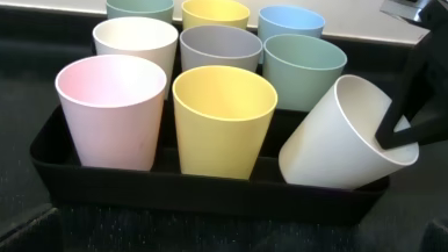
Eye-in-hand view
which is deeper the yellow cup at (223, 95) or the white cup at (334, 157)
yellow cup

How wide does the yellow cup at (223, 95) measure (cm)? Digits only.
6.4

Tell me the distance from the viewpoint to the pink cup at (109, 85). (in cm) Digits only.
29.7

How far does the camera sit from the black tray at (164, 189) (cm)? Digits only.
26.6

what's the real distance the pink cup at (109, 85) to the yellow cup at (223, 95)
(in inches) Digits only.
3.6

